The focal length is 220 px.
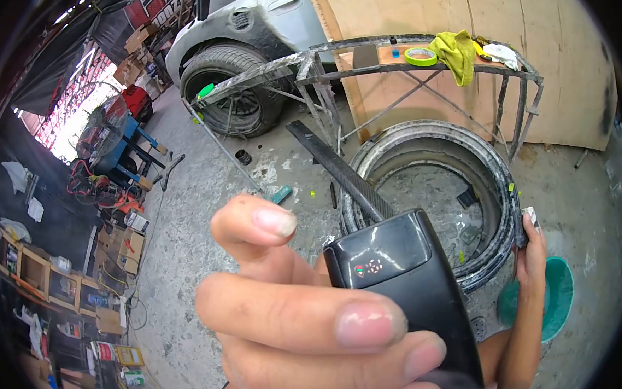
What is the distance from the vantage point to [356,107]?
35.47 inches

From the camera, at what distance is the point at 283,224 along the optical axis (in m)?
0.06

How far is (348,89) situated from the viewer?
0.84 meters

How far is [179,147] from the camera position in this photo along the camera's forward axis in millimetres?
1797

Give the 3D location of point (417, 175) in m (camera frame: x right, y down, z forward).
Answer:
(0.484, -0.086, 0.901)

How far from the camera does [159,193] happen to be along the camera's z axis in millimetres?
1570

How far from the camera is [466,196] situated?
753 millimetres

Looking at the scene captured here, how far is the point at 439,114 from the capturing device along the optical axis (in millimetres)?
808

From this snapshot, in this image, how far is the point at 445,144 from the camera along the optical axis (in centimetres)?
82.9

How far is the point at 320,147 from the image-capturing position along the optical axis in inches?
32.24

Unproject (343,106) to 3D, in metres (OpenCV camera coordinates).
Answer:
(0.201, -0.542, 1.246)

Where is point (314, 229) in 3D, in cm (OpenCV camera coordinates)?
(1.5, 15.6, 97.8)
